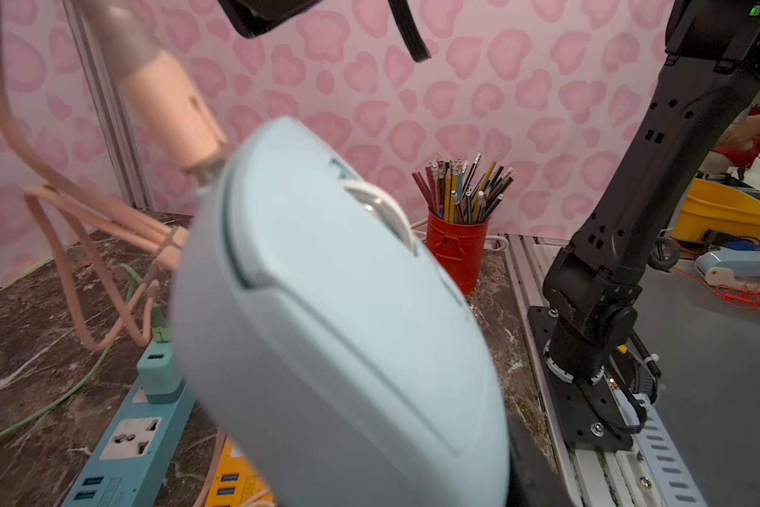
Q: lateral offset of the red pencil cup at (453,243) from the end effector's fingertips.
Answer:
41 millimetres to the right
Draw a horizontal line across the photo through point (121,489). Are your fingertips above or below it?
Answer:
Above
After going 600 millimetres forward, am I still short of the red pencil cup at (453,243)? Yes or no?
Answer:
No
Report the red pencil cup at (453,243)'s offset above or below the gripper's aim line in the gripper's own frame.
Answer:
165 millimetres down
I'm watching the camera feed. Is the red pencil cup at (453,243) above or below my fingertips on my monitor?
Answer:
Above
